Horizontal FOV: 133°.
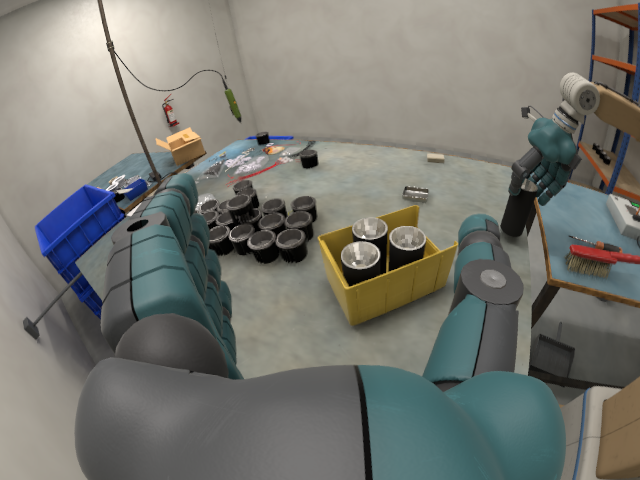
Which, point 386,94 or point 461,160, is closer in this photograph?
point 461,160

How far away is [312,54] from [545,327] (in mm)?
3441

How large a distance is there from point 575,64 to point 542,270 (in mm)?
2109

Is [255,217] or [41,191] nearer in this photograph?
[255,217]

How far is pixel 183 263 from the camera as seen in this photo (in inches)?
2.86

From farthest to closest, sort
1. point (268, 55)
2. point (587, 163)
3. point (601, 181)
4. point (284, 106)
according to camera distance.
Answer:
1. point (284, 106)
2. point (268, 55)
3. point (587, 163)
4. point (601, 181)

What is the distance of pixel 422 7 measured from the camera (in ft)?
6.21

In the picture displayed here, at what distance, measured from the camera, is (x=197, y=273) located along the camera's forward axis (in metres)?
0.12

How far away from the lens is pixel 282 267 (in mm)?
676

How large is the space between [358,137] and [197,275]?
3.46 meters

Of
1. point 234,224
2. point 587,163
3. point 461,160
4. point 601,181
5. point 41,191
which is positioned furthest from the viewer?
point 587,163

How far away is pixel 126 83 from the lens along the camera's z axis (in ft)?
6.64

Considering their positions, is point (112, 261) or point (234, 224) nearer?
point (112, 261)

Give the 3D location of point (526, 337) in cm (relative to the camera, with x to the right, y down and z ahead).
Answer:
(40.9, 19.3, 41.7)

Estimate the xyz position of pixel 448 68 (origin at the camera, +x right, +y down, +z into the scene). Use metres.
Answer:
(1.299, -1.734, 2.207)

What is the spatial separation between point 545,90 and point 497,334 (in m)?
3.12

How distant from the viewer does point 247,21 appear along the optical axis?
109.27 inches

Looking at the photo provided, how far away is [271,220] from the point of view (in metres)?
0.77

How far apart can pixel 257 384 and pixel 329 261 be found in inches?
18.42

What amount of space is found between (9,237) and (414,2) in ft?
13.71

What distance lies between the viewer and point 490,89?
2.11m

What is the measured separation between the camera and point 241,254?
28.75 inches

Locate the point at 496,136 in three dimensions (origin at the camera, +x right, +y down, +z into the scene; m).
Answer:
(1.884, -1.105, 2.387)
